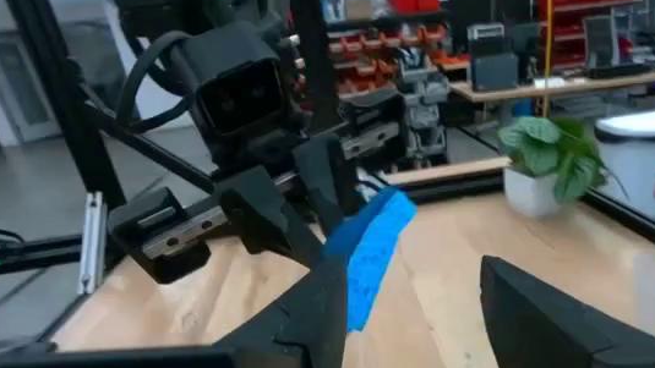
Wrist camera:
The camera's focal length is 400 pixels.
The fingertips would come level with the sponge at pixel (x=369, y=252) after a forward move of 0.04 m.
